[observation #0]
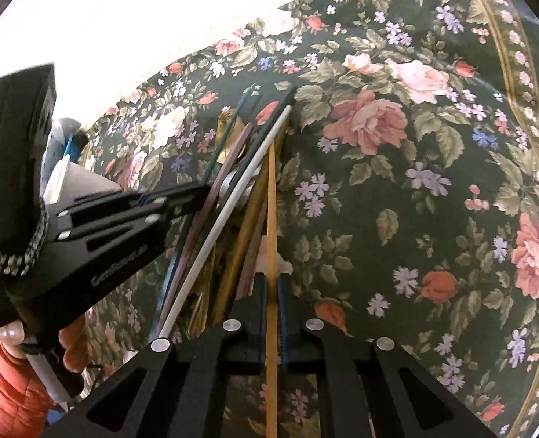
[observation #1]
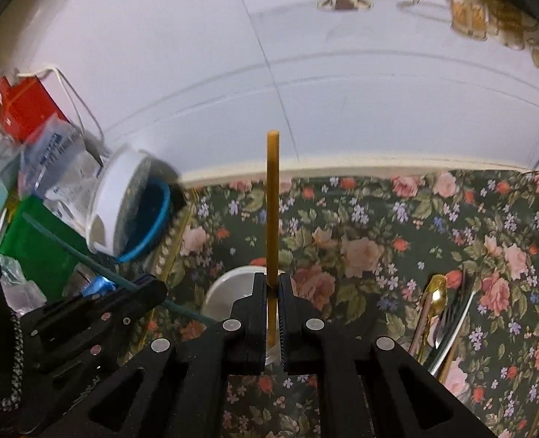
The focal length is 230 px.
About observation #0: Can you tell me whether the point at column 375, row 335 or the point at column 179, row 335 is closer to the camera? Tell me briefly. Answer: The point at column 375, row 335 is closer to the camera.
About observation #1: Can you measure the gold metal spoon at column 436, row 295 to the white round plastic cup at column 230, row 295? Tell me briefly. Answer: Roughly 9.1 inches in a straight line.
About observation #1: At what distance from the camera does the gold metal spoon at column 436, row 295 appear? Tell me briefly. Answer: I'd estimate 7.8 inches.
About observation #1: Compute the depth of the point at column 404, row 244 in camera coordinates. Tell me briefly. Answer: It's roughly 10.1 inches from the lens.
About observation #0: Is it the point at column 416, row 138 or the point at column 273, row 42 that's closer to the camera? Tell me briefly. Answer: Going with the point at column 416, row 138.
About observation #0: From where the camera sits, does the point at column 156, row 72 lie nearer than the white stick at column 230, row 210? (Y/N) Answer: N
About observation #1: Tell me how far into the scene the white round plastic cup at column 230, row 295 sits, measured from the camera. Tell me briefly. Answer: That's 8.1 inches.
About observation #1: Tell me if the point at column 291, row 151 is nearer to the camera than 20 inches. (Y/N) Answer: Y
